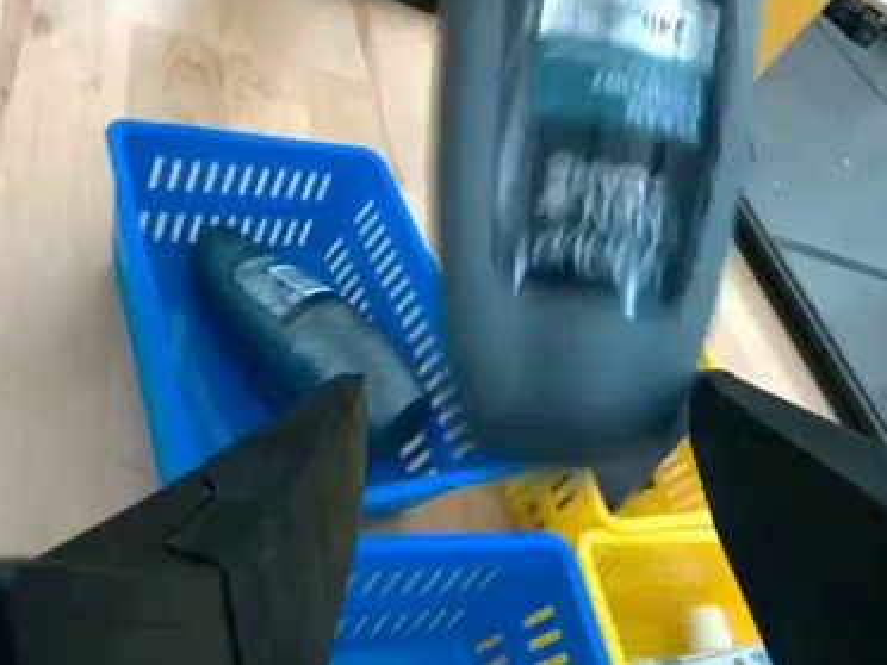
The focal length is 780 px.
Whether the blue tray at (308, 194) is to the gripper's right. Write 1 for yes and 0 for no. 0
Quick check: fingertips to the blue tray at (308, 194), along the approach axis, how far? 219 mm.
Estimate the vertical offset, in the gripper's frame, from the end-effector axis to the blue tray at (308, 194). Down 29 mm.
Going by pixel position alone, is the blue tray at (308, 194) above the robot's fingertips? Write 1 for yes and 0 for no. 1.
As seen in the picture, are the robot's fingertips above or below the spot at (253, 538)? Above.
